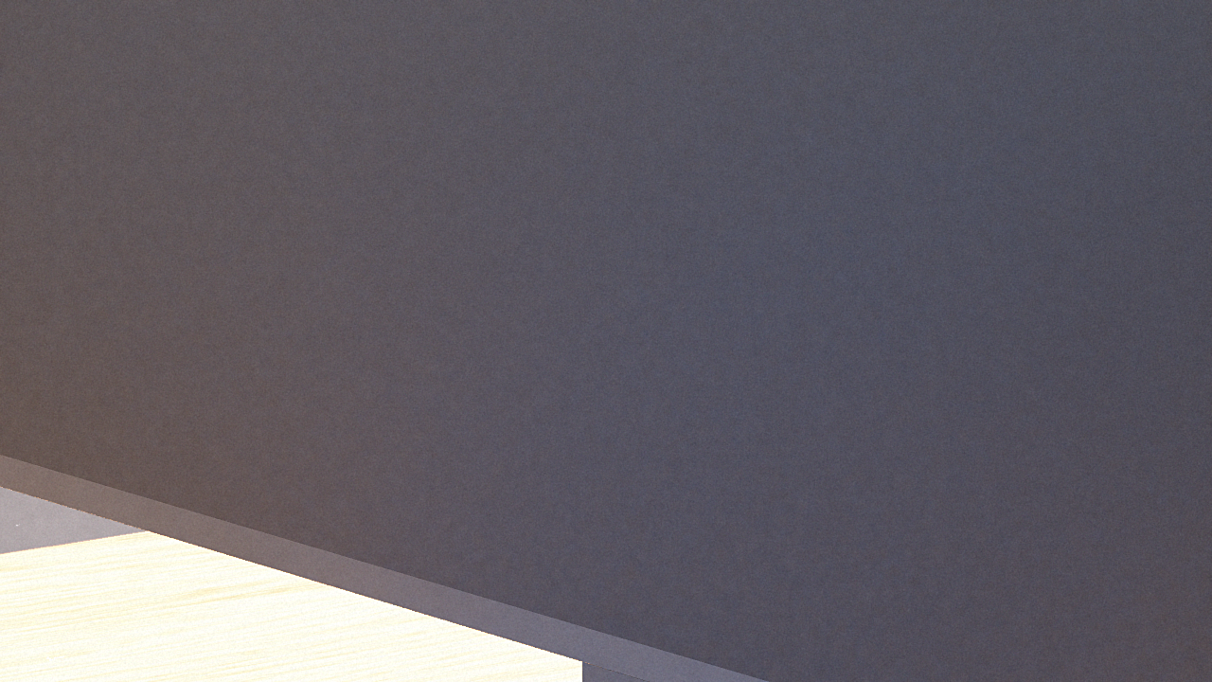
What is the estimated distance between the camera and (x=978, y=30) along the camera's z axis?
0.488 metres

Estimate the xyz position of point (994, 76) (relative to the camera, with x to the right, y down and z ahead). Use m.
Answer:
(0.077, -0.052, 0.491)

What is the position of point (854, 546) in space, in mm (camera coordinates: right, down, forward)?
(56, 46, 558)

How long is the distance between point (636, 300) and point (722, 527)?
5.9cm

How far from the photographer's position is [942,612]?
21.90 inches

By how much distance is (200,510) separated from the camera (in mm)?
643

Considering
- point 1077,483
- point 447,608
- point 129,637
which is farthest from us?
point 129,637

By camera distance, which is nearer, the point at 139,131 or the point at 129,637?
the point at 139,131

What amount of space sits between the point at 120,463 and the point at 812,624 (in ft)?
0.631

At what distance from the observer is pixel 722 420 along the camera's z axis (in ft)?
1.831

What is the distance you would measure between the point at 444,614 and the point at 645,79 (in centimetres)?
16.5

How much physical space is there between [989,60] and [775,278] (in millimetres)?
73

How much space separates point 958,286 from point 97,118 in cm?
21.6

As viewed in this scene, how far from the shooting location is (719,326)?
21.53 inches

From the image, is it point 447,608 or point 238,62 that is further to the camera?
point 447,608

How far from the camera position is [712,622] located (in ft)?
1.924

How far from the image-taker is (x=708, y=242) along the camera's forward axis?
0.538m

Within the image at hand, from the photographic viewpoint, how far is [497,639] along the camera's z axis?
0.825 meters

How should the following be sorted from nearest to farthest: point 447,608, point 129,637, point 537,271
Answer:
point 537,271 → point 447,608 → point 129,637

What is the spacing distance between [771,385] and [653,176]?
5.4 cm

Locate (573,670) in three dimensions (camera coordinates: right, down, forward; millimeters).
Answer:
(-11, 108, 811)

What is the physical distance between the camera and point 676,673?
1.965ft
